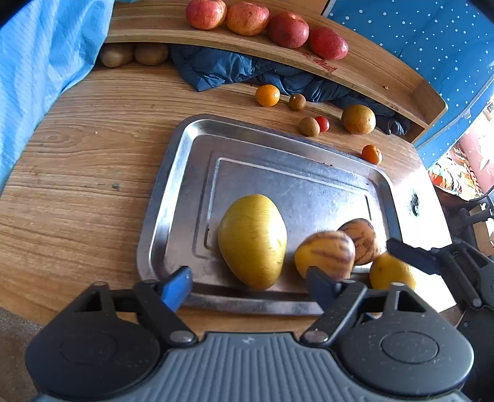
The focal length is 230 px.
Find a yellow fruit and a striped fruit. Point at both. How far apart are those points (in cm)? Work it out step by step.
Yellow fruit: pixel (251, 231), depth ~ 16.0 cm
Striped fruit: pixel (330, 250), depth ~ 17.2 cm
Difference across the image ~ 6.5 cm
Depth difference = 17.2 - 16.0 = 1.2 cm
Total distance = sqrt(difference across the image**2 + depth difference**2) = sqrt(6.5**2 + 1.2**2) = 6.6 cm
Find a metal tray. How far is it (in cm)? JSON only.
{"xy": [216, 161], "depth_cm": 23.8}
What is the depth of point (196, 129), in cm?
24.0
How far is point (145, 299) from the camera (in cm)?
7.7
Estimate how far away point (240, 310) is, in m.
0.166
